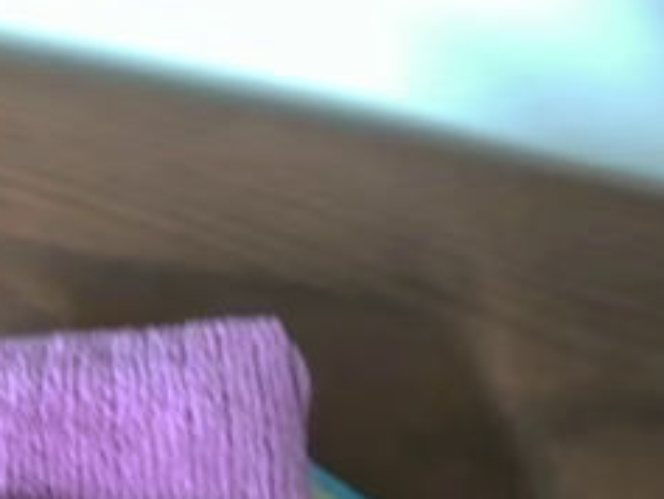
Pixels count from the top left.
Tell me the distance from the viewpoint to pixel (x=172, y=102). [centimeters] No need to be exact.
37 cm
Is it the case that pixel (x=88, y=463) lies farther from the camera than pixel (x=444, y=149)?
No
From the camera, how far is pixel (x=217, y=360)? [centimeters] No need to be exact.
20 cm
